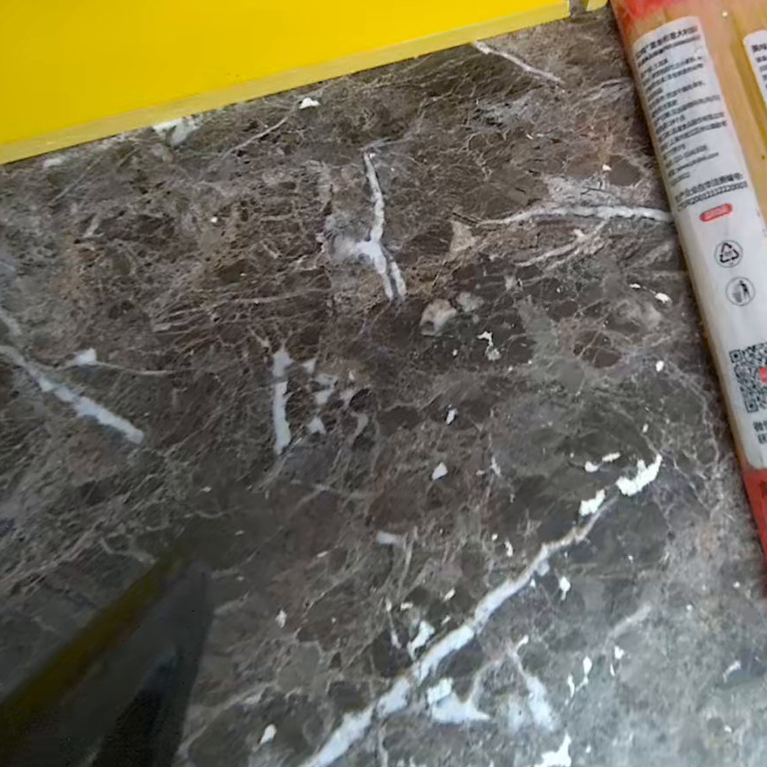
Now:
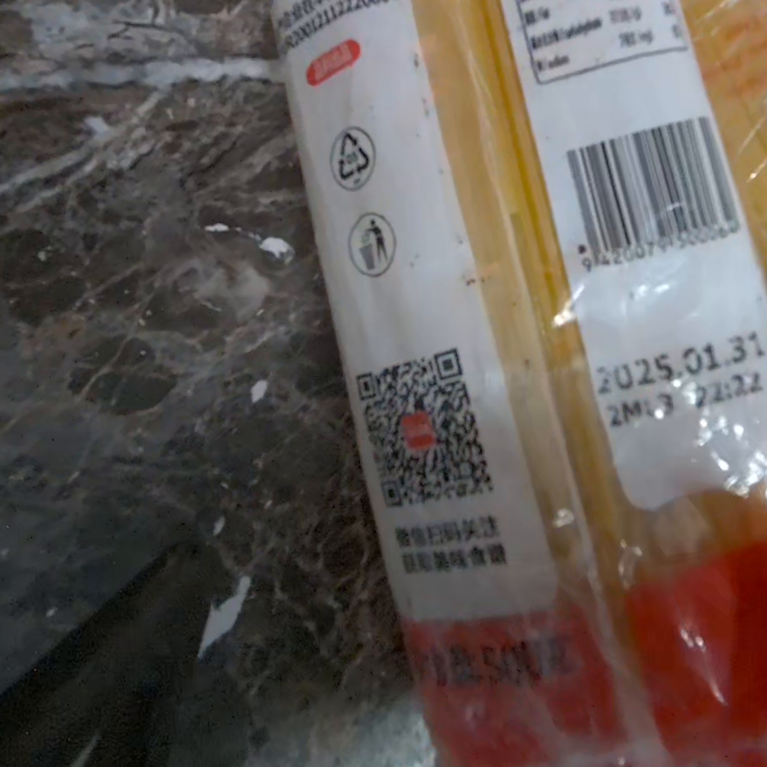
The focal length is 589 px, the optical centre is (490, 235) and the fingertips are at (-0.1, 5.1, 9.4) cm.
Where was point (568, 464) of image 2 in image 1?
out of view
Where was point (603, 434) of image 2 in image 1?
out of view
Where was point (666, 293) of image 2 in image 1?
out of view
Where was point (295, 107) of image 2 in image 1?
[689, 231]
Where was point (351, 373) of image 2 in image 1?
[724, 351]
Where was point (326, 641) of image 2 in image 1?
[701, 494]
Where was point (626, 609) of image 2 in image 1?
out of view
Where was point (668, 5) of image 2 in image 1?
out of view
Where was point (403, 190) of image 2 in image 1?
[756, 268]
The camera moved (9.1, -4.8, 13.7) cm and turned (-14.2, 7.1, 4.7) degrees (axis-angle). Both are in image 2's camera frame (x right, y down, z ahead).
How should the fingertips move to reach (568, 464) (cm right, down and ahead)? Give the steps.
Same point in image 1: out of view, so can't triangulate
Depth ≈ 9.6 cm
Right of the camera ≈ 1.3 cm
Down from the camera ≈ 3.5 cm
Offset = (right, down, depth) − fingertips = (1.3, 3.5, 9.6) − (-0.1, 5.1, 9.4) = (1.4, -1.6, 0.2) cm
Between the fingers? maybe
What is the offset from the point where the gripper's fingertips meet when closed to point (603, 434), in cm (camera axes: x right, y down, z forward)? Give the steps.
Same point in image 1: out of view, so can't triangulate
Depth ≈ 9.7 cm
Right of the camera ≈ 1.9 cm
Down from the camera ≈ 3.0 cm
Offset = (right, down, depth) − fingertips = (1.9, 3.0, 9.7) − (-0.1, 5.1, 9.4) = (2.0, -2.1, 0.3) cm
Between the fingers? maybe
